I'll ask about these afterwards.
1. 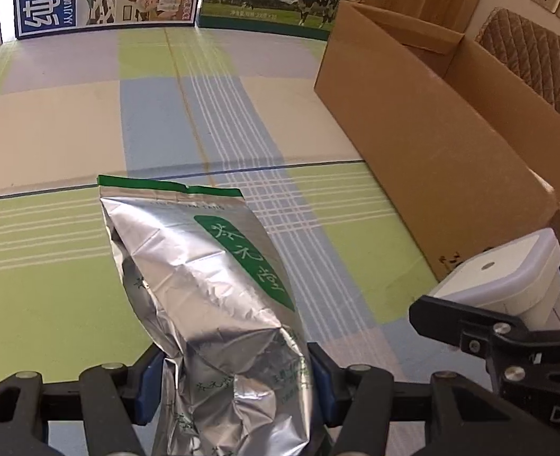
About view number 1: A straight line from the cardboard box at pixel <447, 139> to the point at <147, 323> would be 260 mm long.
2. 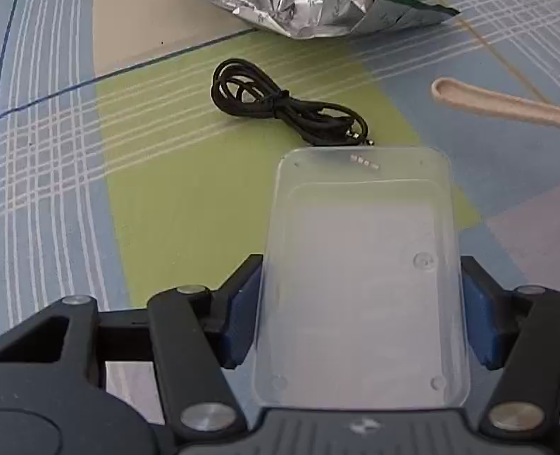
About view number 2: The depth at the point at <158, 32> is 307 mm.
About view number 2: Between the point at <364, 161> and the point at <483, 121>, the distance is 112 mm.
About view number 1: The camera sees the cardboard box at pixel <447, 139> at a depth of 288 mm.
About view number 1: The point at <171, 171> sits 325 mm from the camera.
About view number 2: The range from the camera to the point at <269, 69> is 276 mm.
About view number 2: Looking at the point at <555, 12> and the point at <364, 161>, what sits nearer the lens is the point at <364, 161>.
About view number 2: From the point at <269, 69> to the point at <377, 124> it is 71 mm.
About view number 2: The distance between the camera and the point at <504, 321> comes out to 101 mm.
